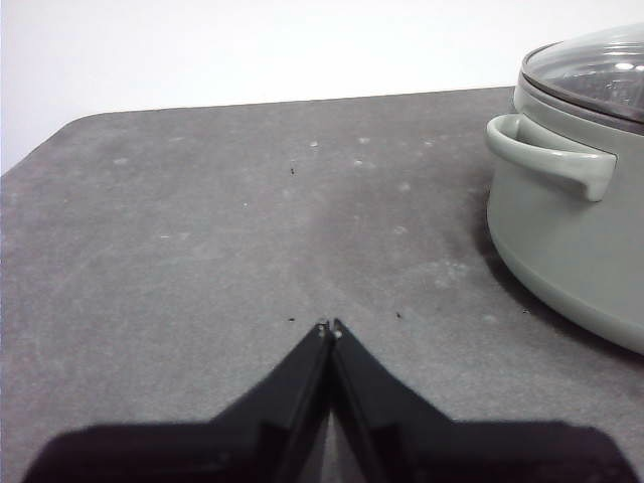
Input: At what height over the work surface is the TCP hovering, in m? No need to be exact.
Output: 0.12
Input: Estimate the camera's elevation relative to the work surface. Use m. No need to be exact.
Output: 0.21
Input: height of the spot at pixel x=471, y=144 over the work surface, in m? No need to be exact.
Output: 0.00
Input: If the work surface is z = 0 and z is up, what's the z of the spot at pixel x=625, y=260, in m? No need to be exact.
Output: 0.07
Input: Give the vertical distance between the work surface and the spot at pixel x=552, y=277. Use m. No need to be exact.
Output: 0.04
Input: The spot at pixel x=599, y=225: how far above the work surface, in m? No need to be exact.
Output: 0.08
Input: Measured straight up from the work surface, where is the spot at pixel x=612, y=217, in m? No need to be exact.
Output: 0.09
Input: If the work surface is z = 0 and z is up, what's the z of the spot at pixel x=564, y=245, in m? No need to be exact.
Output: 0.06
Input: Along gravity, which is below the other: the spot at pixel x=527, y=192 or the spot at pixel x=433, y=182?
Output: spot at pixel x=433, y=182
